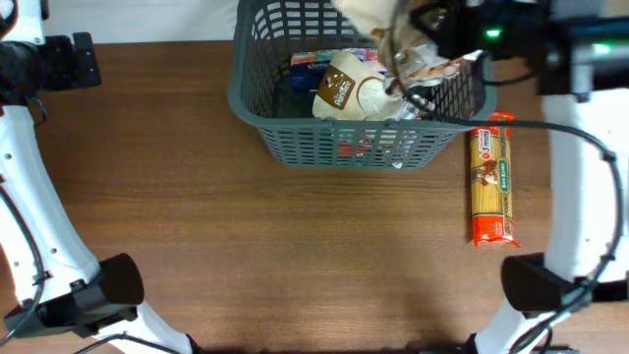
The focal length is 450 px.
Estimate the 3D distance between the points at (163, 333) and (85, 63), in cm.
37.6
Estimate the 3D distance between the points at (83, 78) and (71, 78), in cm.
2.2
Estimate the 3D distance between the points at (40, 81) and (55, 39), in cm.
6.3
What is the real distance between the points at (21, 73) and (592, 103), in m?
0.533
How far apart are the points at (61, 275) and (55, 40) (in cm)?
30.1
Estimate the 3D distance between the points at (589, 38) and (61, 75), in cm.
58.1
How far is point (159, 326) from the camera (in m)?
0.613
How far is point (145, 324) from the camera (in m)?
0.563
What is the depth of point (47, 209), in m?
0.419
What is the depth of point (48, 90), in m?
0.564
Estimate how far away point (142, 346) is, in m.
0.577
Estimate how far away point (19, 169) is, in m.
0.403
